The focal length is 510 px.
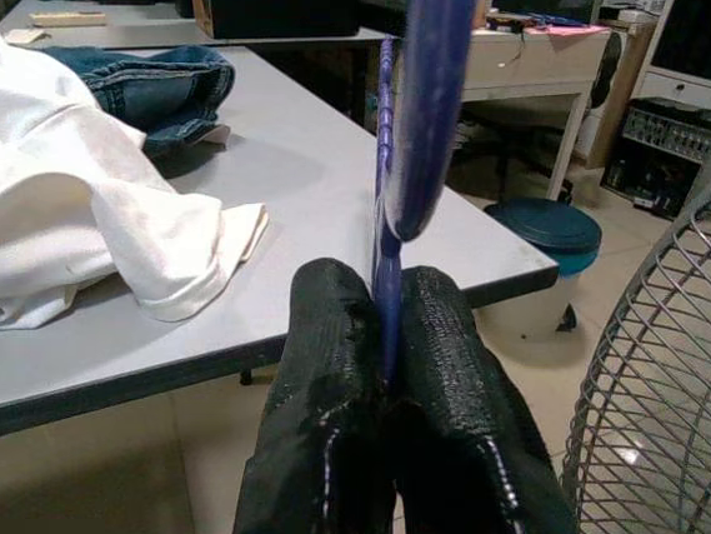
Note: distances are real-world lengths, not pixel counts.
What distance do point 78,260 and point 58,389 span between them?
6.4 cm

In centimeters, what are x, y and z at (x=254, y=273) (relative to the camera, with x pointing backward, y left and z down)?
(-26.4, 5.3, 0.3)

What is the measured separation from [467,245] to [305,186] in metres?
0.130

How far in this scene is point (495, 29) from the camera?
1.096m

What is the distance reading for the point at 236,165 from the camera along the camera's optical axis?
1.308 feet

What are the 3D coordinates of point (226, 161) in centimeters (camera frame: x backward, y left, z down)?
(-40.3, 10.4, -8.5)

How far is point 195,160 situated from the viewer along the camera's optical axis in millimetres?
405

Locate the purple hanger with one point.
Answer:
[412,123]

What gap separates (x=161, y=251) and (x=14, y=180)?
0.222 ft

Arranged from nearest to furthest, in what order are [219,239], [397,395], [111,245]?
[397,395] < [111,245] < [219,239]

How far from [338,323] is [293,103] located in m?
0.536

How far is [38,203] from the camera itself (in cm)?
21.0

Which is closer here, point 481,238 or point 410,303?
point 410,303

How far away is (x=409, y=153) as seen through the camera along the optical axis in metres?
0.054

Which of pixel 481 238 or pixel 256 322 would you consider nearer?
pixel 256 322

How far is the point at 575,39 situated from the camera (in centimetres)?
113.4

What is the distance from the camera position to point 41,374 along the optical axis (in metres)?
0.196

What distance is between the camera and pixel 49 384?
192 millimetres
